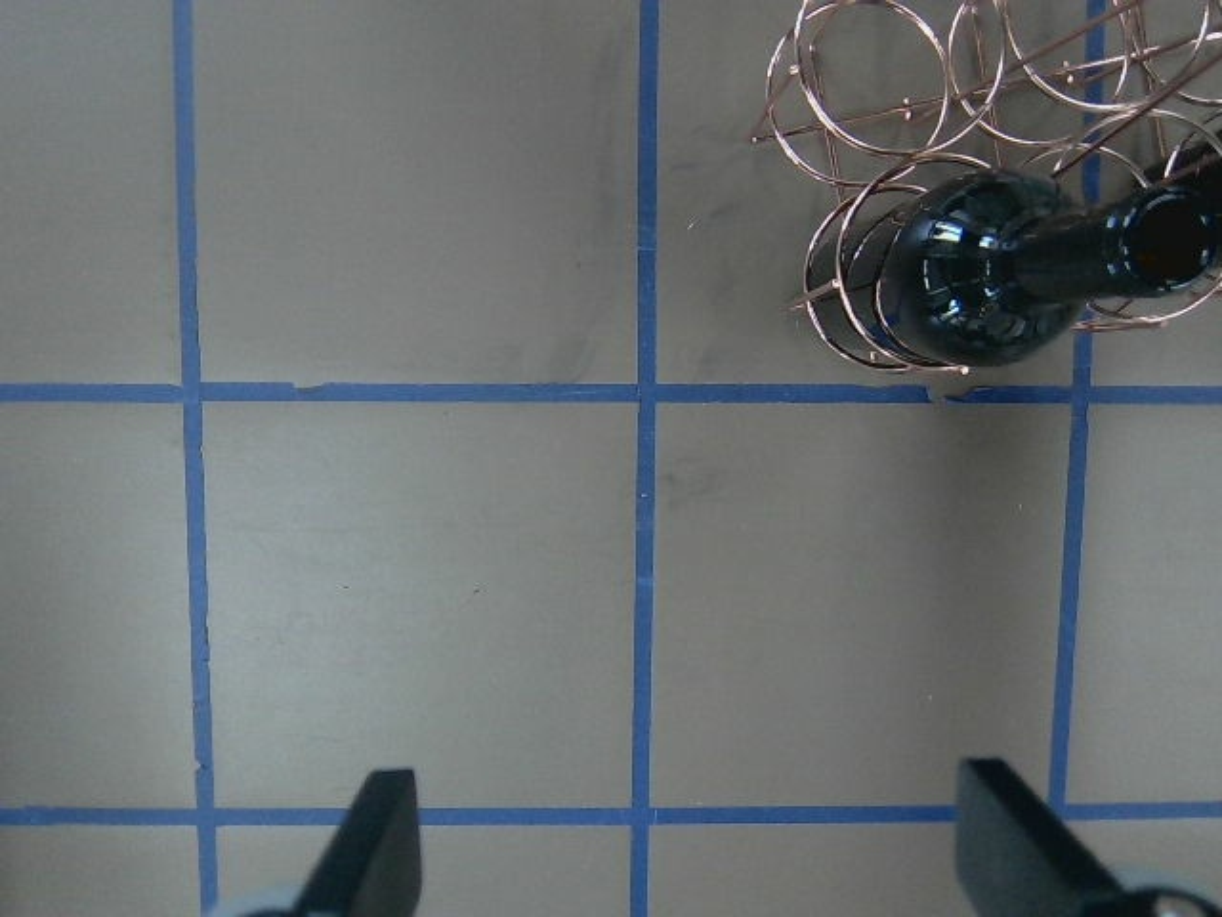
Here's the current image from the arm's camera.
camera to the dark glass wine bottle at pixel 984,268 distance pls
0.299 m.
